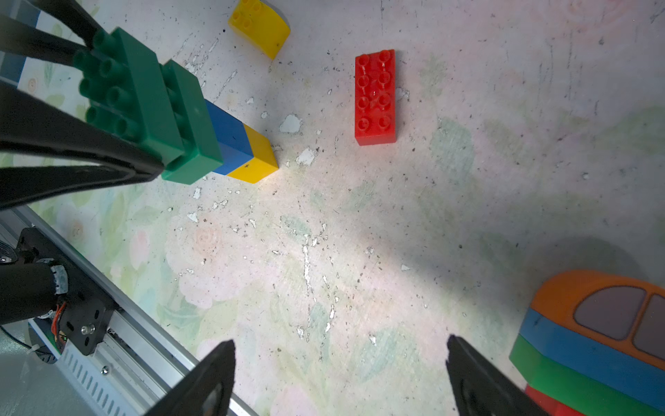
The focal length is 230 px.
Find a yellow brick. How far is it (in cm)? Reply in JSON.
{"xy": [262, 165], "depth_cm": 21.0}
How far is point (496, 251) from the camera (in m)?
0.173
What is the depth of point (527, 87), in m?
0.173
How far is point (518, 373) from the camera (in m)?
0.166
